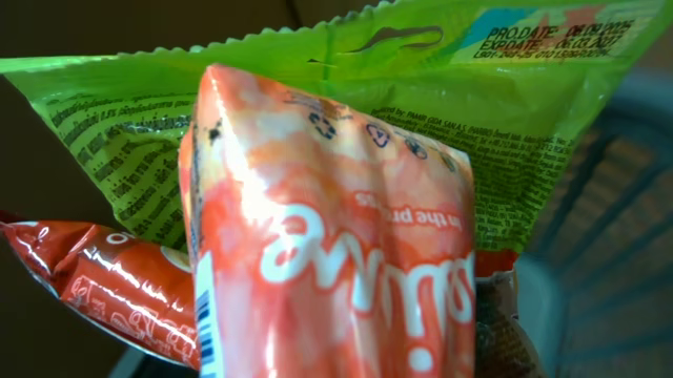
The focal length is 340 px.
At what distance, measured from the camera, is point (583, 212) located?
0.30m

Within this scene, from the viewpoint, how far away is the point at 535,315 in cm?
37.6

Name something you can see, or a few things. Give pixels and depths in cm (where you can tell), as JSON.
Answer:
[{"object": "red packet", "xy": [105, 278]}, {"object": "basket", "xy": [620, 242], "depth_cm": 27.0}, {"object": "barcode", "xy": [206, 331]}, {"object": "green packet", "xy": [138, 137]}, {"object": "orange packet", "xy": [337, 261]}]

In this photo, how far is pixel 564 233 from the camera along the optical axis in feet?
1.10

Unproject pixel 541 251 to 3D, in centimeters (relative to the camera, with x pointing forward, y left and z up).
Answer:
(38.4, -23.1, -6.9)

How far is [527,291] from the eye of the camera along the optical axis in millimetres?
392

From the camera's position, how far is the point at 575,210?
0.31m

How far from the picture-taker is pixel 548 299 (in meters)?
0.38

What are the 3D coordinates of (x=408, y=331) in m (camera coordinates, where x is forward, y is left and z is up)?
(0.066, -0.014, -0.027)

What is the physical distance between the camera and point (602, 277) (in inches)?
11.73

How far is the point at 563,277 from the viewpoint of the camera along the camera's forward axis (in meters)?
0.36
